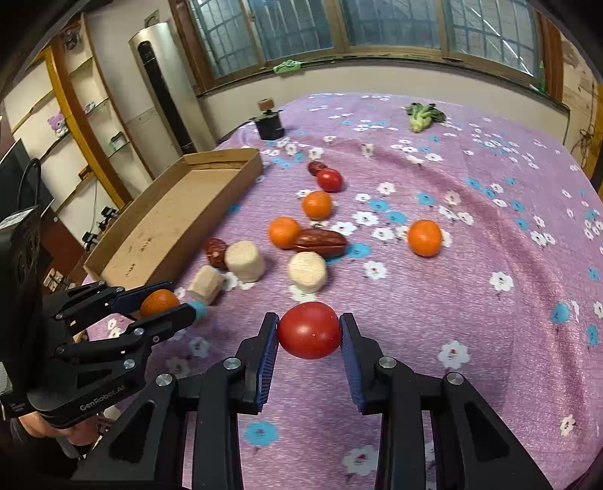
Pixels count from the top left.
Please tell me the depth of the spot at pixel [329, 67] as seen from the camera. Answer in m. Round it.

1.04 m.

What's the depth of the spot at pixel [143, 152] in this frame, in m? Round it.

1.51 m.

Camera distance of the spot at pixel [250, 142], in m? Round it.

0.45 m.

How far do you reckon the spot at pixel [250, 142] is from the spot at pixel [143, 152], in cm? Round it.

184 cm.

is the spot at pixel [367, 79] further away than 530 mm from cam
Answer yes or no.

Yes.

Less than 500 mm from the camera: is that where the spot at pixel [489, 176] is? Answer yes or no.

Yes.

